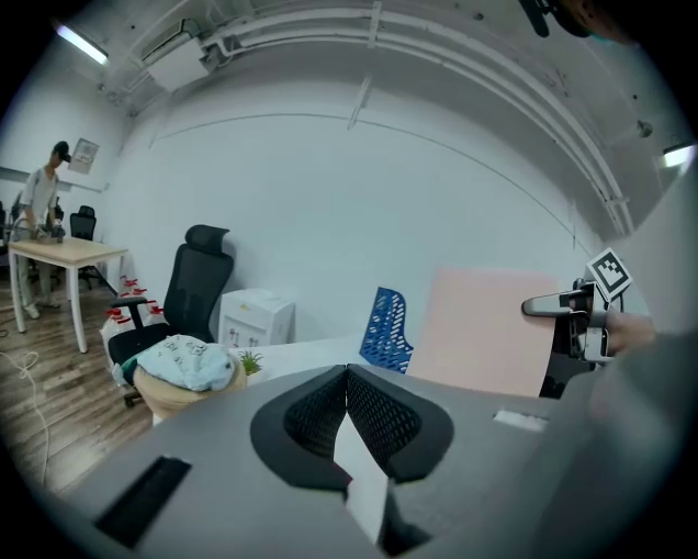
real distance the point at (391, 264) to the point at (335, 311) (m) = 0.445
distance camera to the point at (345, 342) (m) = 0.807
the point at (356, 124) depth (m) = 0.911
less depth (the point at (340, 357) vs the point at (391, 264)) = point at (340, 357)
camera-to-point at (258, 257) distance (m) = 1.001
viewer distance to the point at (335, 311) (m) = 1.007
camera range to the point at (300, 166) (m) = 0.947
